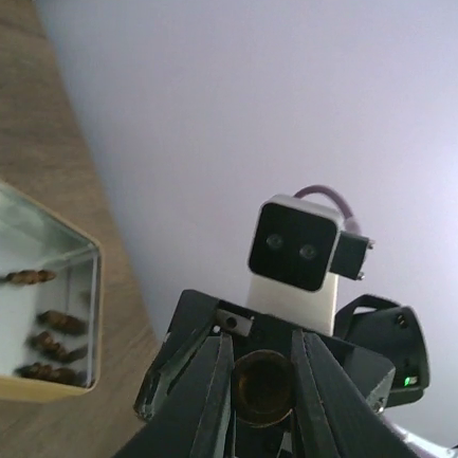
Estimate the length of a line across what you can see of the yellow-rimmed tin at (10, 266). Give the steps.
True size ≈ 20.7 cm
Opposite edges: (10, 185), (10, 399)
Size in pixels = 399 - 185 = 214 px
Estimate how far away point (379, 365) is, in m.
0.187
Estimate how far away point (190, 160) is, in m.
0.716
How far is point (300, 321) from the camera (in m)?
0.226
